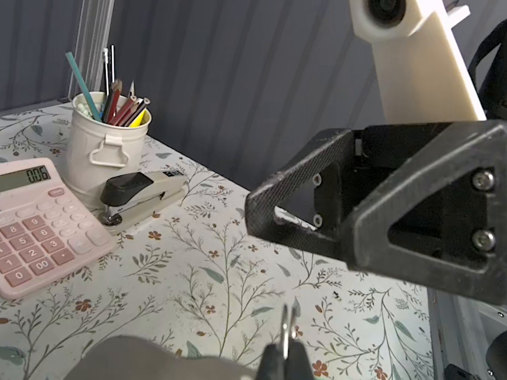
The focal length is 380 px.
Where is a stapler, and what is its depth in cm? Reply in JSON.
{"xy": [138, 195], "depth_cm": 47.0}
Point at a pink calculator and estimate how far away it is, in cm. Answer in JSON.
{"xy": [30, 235], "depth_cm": 39.0}
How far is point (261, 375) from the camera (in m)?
0.081
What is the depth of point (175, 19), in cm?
68.2
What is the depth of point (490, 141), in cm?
14.4
